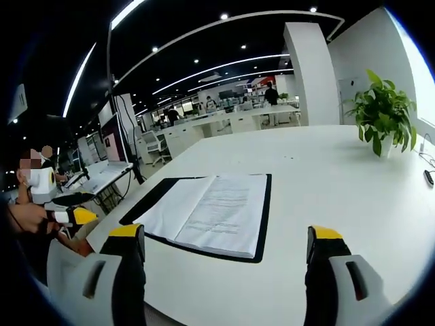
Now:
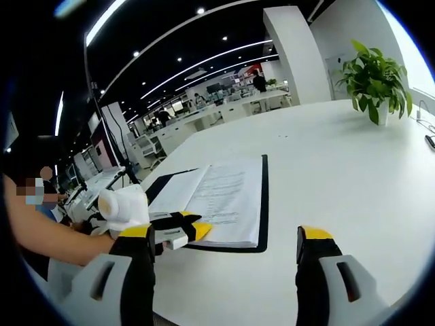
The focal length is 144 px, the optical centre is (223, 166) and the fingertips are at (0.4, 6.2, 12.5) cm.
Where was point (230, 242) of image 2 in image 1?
[230, 250]
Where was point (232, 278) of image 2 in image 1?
[229, 283]
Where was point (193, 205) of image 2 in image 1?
[198, 212]
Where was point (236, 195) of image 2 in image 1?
[239, 208]
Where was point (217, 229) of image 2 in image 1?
[219, 237]
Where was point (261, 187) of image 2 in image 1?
[263, 204]
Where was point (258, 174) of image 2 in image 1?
[261, 192]
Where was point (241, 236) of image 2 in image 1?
[241, 246]
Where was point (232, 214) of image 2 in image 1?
[234, 226]
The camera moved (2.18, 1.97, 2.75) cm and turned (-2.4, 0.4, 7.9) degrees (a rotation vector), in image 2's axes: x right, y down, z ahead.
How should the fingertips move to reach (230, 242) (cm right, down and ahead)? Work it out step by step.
Match in image 1: (230, 250)
Lens distortion: too large to triangulate
Depth ~ 21.5 cm
Right of the camera ~ 1.1 cm
Down from the camera ~ 12.6 cm
From the fingertips = (right, down, depth) - fingertips = (1.1, 12.6, 21.5) - (0.4, 6.2, 12.5) = (0.7, 6.4, 9.0) cm
Between the fingers? no
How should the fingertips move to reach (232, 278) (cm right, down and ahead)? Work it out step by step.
Match in image 1: (229, 283)
Lens distortion: too large to triangulate
Depth ~ 16.7 cm
Right of the camera ~ 1.4 cm
Down from the camera ~ 17.0 cm
From the fingertips = (right, down, depth) - fingertips = (1.4, 17.0, 16.7) - (0.4, 6.2, 12.5) = (1.0, 10.8, 4.2) cm
Between the fingers? no
